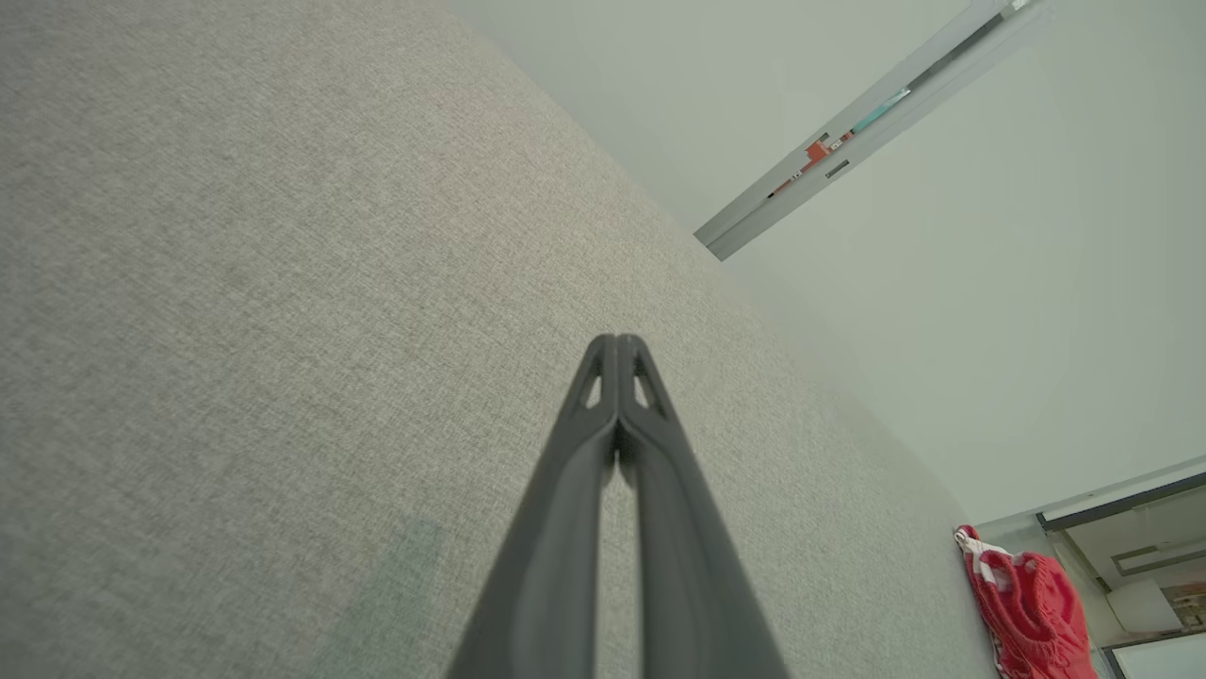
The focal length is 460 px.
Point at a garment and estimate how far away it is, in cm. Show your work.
Pixel: (1031, 607)
Edges: (982, 617), (1074, 587)
Apparent span = √((1074 - 982)² + (617 - 587)²) = 97 px
Physical span ≈ 8.9 cm
Depth = focal length × physical span / apparent span = 460 × 8.9 / 97 = 42.2 cm
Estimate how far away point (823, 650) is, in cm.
24.4
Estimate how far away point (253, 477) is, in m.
0.13
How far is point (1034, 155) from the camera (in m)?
0.61
